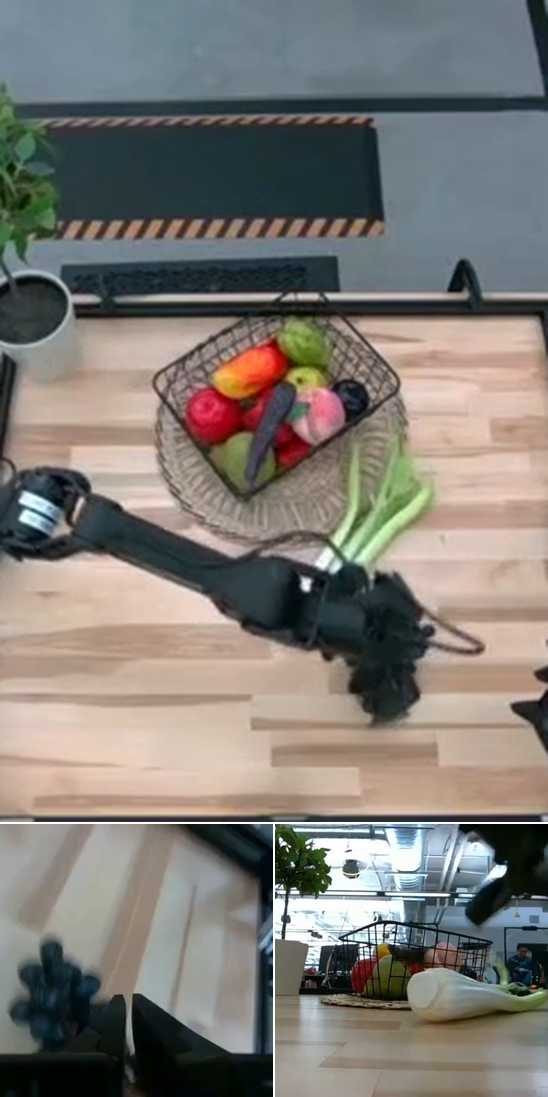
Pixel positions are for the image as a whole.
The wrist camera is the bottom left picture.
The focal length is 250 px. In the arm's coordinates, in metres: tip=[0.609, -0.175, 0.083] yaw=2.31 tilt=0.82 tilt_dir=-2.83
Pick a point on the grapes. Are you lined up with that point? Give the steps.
Grapes: pixel (49, 995)
Going straight down, the gripper lands at: (75, 1026)
Gap right in the image ≈ -0.026 m
Gap up in the image ≈ 0.013 m
Image right, in the arm's axes = (cos(yaw), sin(yaw)) = (cos(2.31), sin(2.31)) = (-0.674, 0.739)
Image up, in the arm's axes = (-sin(yaw), cos(yaw)) = (-0.739, -0.674)
Move = gap right * image right + gap up * image up = -0.026 * (-0.674, 0.739) + 0.013 * (-0.739, -0.674) = (0.008, -0.028) m
New position = tip + move = (0.609, -0.175) + (0.008, -0.028) = (0.617, -0.203) m
Distance to move = sqrt(0.008^2 + (-0.028)^2) = 0.029 m
Lined up (within 0.02 m)? 0.029 >= 0.02, so no
